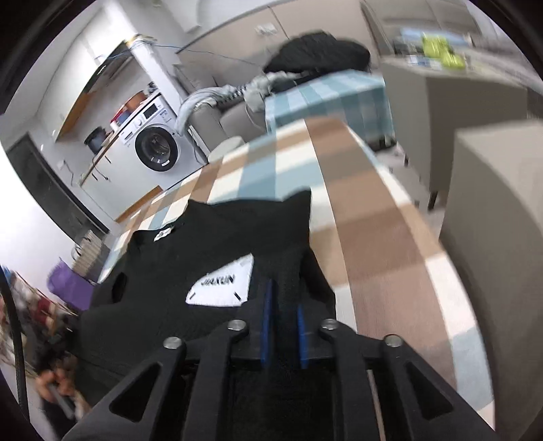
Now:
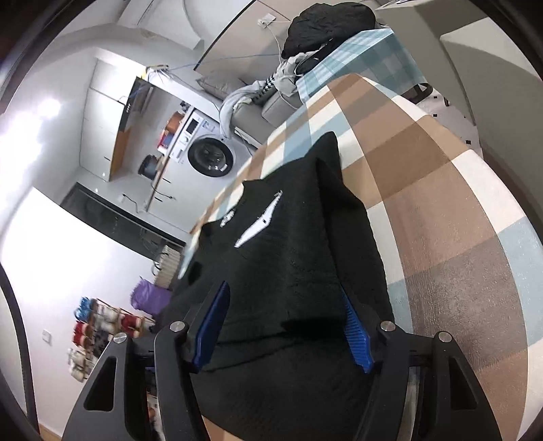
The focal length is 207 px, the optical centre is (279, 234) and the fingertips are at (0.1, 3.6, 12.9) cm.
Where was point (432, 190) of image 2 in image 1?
[400, 285]
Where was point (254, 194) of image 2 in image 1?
[199, 220]
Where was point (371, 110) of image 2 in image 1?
[351, 173]
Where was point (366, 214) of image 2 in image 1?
[333, 299]
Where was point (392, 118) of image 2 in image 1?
[372, 192]
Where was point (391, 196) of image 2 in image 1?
[358, 281]
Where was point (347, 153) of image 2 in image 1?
[317, 214]
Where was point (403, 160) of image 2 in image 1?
[378, 246]
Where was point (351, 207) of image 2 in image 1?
[318, 292]
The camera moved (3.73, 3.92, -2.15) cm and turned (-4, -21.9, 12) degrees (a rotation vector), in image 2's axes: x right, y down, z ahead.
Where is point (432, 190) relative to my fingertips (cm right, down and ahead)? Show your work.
Match in image 1: (400, 285)
Lens distortion: significant, but it mostly cancels in the depth
With the camera's turn undone = (400, 285) rotated by (4, 21.9, -12) degrees = (554, 241)
Parallax in x = 554 − 432 = 122 px
Pixels from centre = 554 − 279 = 275 px
Depth = (focal length × move right − pixels from centre × move ahead) / parallax = (207 × 3.73 − 275 × (-2.15)) / 122 = (772.11 − (-591.25)) / 122 = 1363.36 / 122 = 11.2 cm
Right of the camera ≈ 10.6 cm
Down from the camera ≈ -3.0 cm
Offset = (right, down, depth) − fingertips = (10.6, -3.0, 11.2) − (0.1, 3.6, 12.9) = (10.5, -6.6, -1.7) cm
Is that point where the fingertips would close? no
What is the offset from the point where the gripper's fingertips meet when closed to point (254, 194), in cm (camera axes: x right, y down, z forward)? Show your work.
Match in image 1: (199, 220)
Lens distortion: too large to triangulate
Depth by eye ≈ 33.7 cm
Right of the camera = (x − centre x) × depth / focal length = (254 − 279) × 33.7 / 207 = -4.1 cm
Down from the camera = (y − centre y) × depth / focal length = (194 − 234) × 33.7 / 207 = -6.5 cm
Offset = (right, down, depth) − fingertips = (-4.1, -6.5, 33.7) − (0.1, 3.6, 12.9) = (-4.2, -10.1, 20.8) cm
Is that point where the fingertips would close? no
